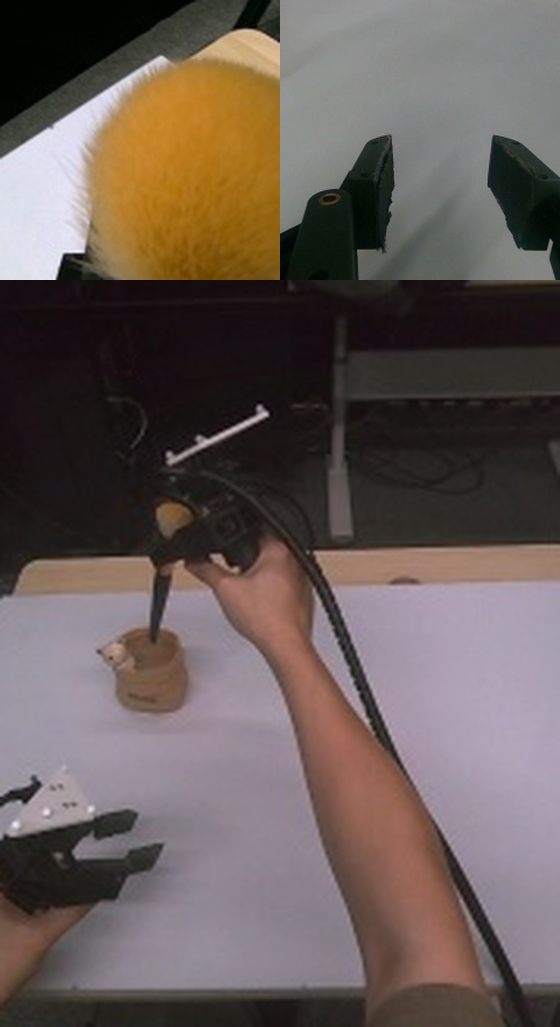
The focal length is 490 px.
(1) closer to camera: pixel <5, 178> or pixel <21, 265>?
Solution: Pixel <21, 265> is nearer.
(2) Please report the distance between the lens and pixel <54, 243>. (Unit: inches)
Solution: It's roughly 14.1 in from the lens.
(3) Quick one: depth of pixel <65, 186>? (Unit: inches)
Solution: About 15.4 in from the camera.
